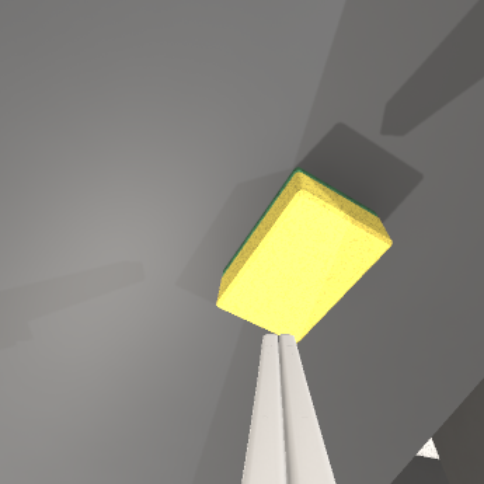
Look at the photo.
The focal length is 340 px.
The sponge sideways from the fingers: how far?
Right: 1.5 cm.
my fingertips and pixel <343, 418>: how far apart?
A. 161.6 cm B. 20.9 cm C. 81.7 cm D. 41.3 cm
B
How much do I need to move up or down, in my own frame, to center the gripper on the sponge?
Up: 0.5 cm.
